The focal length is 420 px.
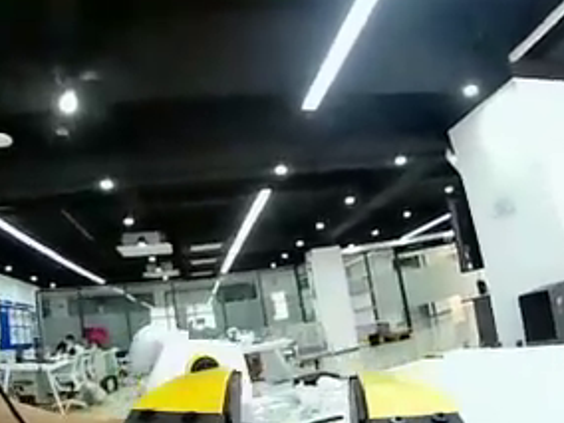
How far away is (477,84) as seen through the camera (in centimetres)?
323.9

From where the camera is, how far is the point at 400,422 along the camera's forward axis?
80 mm

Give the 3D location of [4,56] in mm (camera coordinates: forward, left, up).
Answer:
(2249, 1886, 1011)

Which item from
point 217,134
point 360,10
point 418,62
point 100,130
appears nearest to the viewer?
point 360,10

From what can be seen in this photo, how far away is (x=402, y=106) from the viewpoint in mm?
3598

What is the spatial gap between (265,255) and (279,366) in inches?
63.38

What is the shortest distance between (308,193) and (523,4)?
323.3 centimetres

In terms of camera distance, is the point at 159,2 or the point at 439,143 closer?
the point at 159,2

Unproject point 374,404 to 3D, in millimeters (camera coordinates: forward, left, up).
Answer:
(90, -21, -46)

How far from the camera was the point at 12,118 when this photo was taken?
2.874 metres

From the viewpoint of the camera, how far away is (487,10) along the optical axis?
7.918ft

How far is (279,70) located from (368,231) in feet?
10.848

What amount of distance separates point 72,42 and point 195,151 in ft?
5.441

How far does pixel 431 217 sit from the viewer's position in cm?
562.6

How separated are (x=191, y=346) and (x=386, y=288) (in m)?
5.815

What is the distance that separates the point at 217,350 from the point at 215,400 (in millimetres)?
197

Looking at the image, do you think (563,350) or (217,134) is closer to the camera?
(563,350)

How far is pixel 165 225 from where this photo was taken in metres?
5.394

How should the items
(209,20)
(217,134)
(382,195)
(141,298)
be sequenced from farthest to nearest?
(141,298), (382,195), (217,134), (209,20)

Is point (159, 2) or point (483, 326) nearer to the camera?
point (159, 2)

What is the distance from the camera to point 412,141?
4.003 meters

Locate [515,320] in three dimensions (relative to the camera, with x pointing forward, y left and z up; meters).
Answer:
(3.117, -1.979, -0.963)

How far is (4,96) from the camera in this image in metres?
2.618
